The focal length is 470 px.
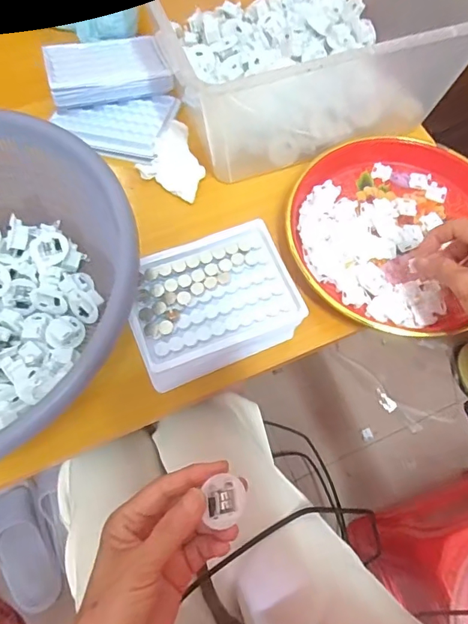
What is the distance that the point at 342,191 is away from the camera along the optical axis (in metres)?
0.487

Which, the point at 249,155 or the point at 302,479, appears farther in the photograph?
the point at 302,479

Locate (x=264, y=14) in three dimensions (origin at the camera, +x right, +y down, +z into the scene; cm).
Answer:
(3.5, -34.4, 54.1)

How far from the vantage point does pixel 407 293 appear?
43.9cm

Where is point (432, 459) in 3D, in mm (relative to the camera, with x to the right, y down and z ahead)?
(356, 265, 839)

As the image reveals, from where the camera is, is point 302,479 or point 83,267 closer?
point 83,267

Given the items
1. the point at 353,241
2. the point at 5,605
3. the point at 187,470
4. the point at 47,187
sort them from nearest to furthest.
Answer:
the point at 187,470 < the point at 47,187 < the point at 353,241 < the point at 5,605

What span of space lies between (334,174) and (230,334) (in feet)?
0.767

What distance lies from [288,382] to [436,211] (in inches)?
19.85

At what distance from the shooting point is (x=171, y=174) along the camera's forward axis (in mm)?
488

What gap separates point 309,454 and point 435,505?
22.3 cm

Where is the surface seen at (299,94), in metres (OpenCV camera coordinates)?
(0.070, -0.231, 0.496)

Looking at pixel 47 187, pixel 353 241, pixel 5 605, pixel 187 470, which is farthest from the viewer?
pixel 5 605

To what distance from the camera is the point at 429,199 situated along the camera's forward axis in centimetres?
49.0

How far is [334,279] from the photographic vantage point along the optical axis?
1.448 ft

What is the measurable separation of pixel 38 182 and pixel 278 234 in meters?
0.228

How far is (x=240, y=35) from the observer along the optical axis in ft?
1.730

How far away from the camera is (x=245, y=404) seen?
0.476 m

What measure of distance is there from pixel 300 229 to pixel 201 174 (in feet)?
0.403

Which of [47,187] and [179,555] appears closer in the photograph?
[179,555]

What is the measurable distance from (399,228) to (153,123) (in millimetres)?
282

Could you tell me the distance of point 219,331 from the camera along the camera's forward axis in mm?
365

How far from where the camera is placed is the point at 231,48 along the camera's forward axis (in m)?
0.527
